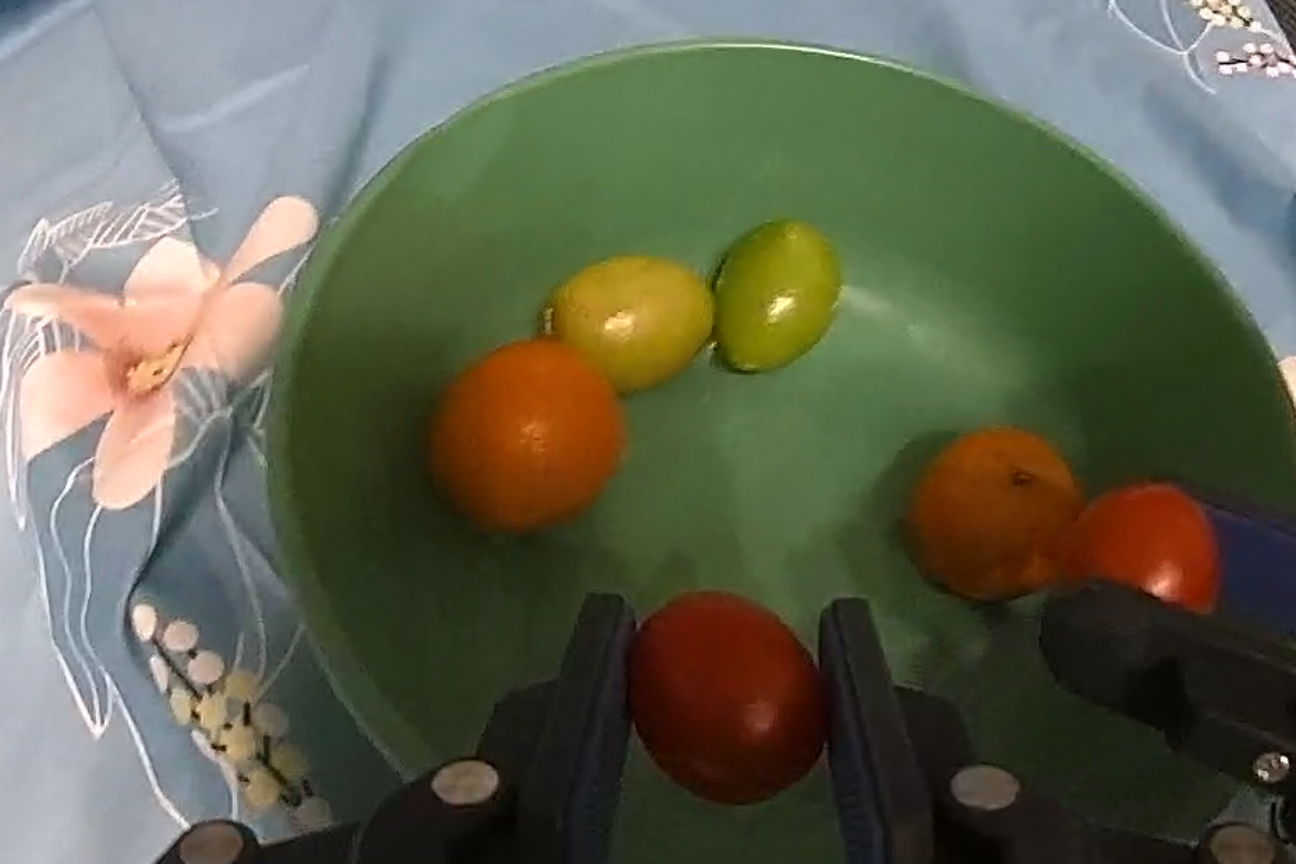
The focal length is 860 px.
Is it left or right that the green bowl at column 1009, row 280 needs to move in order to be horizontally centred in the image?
left

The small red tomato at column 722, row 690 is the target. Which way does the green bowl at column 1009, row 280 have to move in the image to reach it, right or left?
left

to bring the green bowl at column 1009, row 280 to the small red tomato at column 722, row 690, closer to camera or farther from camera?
closer

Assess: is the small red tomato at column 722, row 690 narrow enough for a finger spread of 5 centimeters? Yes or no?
yes

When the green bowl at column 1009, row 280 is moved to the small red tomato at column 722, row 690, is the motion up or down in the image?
down

